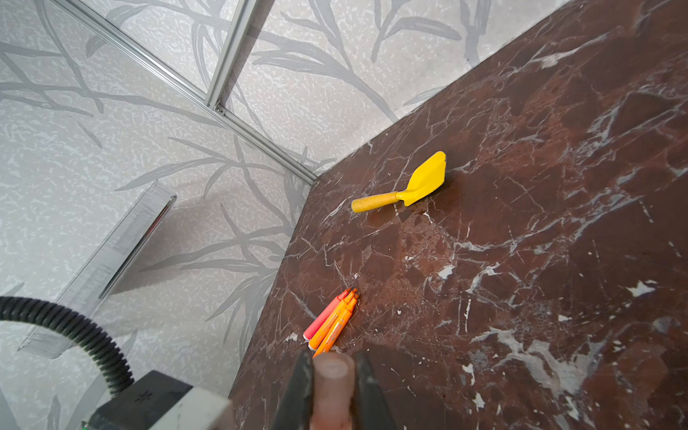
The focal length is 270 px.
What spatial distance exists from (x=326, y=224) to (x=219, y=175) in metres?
0.380

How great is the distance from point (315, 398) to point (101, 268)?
642 mm

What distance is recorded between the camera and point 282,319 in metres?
0.610

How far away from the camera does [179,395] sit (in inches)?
4.46

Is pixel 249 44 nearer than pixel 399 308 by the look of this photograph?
No

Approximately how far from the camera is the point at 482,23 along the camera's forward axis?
1.563 ft

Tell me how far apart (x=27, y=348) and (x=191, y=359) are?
1.001 ft

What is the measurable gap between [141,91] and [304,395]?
92.4 centimetres

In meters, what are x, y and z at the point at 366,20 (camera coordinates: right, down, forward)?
(0.043, -0.355, 0.523)

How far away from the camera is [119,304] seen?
60.0 cm

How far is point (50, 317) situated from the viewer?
12.6 cm

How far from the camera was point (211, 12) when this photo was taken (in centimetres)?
58.5

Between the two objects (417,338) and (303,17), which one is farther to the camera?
(303,17)

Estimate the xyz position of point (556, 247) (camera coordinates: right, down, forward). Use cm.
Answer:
(19.1, 2.7, 25.7)

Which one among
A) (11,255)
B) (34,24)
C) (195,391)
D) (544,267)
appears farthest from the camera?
(34,24)

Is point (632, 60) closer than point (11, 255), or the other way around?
point (632, 60)

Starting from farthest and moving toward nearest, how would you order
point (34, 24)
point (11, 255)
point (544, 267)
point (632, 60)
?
point (34, 24)
point (11, 255)
point (632, 60)
point (544, 267)

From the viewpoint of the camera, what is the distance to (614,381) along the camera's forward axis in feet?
0.631

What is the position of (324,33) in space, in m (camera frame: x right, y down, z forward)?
(-0.042, -0.358, 0.562)

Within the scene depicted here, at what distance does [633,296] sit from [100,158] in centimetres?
92.9

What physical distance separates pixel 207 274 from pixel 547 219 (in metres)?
0.738

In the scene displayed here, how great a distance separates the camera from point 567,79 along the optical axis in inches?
13.10

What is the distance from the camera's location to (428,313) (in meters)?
0.325
